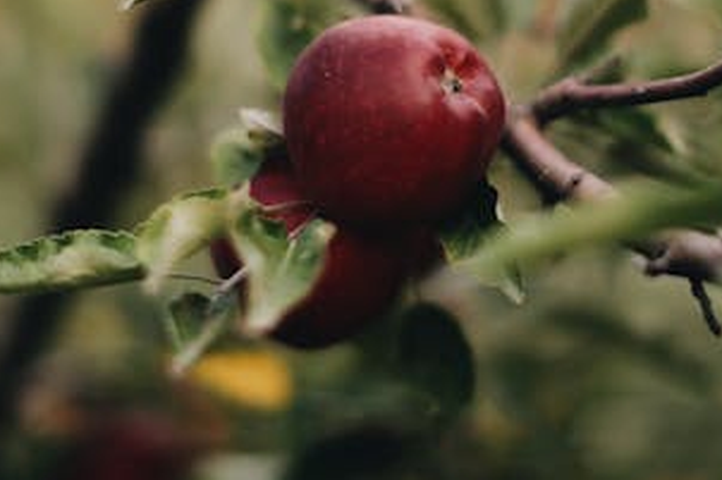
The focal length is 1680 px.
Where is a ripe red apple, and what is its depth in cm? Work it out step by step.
Pixel: (390, 122)
Edges: (307, 192), (476, 53)
Span in the image = √((476 - 307)² + (192 - 53)²) = 219 px
Real span ≈ 6.3 cm
Distance = focal length × real span / span in the image = 1680 × 6.3 / 219 = 48.3 cm
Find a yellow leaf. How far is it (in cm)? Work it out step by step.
Pixel: (247, 378)
Edges: (194, 366), (290, 388)
Span in the image = √((290 - 194)² + (388 - 366)²) = 98 px
Real span ≈ 4.8 cm
Distance = focal length × real span / span in the image = 1680 × 4.8 / 98 = 82.3 cm
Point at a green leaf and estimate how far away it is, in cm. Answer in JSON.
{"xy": [634, 218], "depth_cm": 37.2}
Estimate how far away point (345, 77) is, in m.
0.484
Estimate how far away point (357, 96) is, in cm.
48.2
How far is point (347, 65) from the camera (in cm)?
48.6
